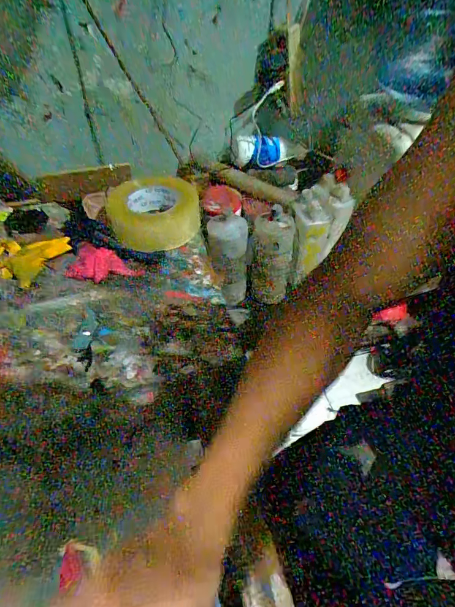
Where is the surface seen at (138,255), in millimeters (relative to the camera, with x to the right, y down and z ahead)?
(-132, -70, 558)

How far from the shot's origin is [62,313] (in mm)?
491

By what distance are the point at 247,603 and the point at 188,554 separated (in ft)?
0.20

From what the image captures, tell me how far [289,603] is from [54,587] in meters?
0.19

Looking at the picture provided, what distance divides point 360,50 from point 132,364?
2.391 ft

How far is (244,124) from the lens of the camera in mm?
975

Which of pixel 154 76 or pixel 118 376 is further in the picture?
pixel 154 76

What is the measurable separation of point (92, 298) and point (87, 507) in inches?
10.17

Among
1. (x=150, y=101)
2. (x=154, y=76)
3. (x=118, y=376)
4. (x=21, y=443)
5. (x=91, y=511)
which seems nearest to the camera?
(x=91, y=511)

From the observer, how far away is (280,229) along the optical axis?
75.0cm

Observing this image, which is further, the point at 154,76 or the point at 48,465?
the point at 154,76

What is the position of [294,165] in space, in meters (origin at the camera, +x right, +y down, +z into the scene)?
(0.169, -0.352, 0.959)

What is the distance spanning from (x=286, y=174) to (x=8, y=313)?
71.4cm

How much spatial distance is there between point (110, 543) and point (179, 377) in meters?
0.17

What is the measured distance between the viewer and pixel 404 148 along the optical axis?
735 millimetres

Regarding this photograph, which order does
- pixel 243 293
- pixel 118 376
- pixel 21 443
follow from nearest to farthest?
pixel 21 443, pixel 118 376, pixel 243 293

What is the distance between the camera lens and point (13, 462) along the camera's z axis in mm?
365

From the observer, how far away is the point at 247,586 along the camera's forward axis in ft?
1.04

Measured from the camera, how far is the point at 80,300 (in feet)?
1.66

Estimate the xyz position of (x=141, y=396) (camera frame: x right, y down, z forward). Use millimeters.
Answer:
(-95, 102, 416)

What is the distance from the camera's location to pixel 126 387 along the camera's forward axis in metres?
0.42

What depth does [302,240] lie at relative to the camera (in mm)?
798

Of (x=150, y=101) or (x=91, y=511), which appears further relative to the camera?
(x=150, y=101)
